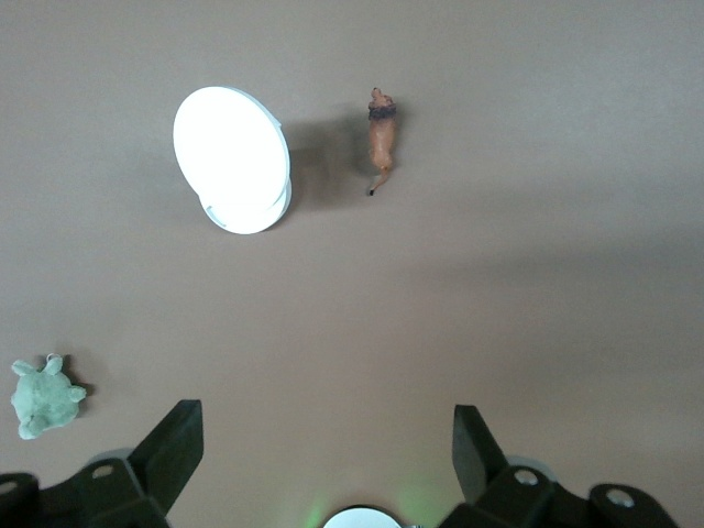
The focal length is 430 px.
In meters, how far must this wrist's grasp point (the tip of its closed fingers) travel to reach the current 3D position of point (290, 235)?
0.46

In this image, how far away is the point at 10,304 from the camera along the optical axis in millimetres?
638

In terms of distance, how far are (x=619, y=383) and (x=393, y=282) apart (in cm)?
38.1

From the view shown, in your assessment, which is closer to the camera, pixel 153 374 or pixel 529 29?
pixel 529 29

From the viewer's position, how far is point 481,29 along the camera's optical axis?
53.2 centimetres

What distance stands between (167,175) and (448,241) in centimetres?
40.0

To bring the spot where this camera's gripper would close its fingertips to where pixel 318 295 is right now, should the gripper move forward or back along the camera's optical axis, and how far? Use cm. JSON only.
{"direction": "forward", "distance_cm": 45.7}

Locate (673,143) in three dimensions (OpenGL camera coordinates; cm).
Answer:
(42.0, 16.5, -55.7)

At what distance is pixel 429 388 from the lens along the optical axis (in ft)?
2.14

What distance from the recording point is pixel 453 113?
55.7cm

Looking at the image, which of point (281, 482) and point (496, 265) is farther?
point (281, 482)

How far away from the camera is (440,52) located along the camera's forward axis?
1.771 feet

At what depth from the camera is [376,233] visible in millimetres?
598

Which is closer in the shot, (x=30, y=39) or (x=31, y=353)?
(x=30, y=39)

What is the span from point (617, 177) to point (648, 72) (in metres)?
0.13

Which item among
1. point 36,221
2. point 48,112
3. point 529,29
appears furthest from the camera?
point 36,221

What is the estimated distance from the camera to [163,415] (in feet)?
2.23

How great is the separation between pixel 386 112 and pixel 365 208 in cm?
13.8

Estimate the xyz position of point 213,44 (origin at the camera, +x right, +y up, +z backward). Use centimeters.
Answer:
(-18.2, 28.9, -54.5)

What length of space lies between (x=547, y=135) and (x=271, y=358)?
50.0cm

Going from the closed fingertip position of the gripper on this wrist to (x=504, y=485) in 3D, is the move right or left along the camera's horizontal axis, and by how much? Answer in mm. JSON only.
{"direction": "right", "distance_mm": 46}

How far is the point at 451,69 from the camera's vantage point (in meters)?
0.54

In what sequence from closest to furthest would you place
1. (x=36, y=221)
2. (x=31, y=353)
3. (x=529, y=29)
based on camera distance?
(x=529, y=29)
(x=36, y=221)
(x=31, y=353)

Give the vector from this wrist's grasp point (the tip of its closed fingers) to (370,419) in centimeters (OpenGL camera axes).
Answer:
(3.3, -17.5, -50.4)

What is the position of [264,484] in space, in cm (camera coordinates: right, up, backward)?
(-15.1, -35.8, -70.3)

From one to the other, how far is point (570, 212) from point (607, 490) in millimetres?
553

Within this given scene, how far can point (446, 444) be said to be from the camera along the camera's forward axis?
2.214 ft
